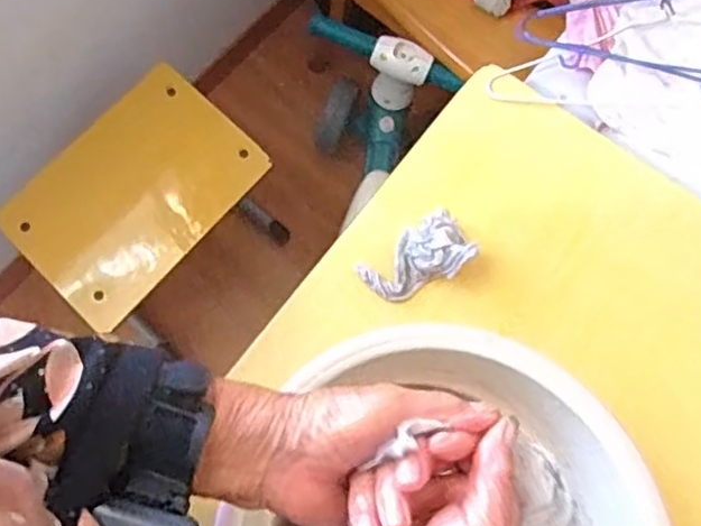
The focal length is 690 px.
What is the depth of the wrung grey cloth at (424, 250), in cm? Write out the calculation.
Opposite edges: (372, 293), (460, 226)
Real size ≈ 9.7 cm
Size in pixels = √((460 − 372)² + (293 − 226)²) = 111 px
Depth = focal length × real size ÷ size in pixels = 690 × 9.7 ÷ 111 = 60.3 cm
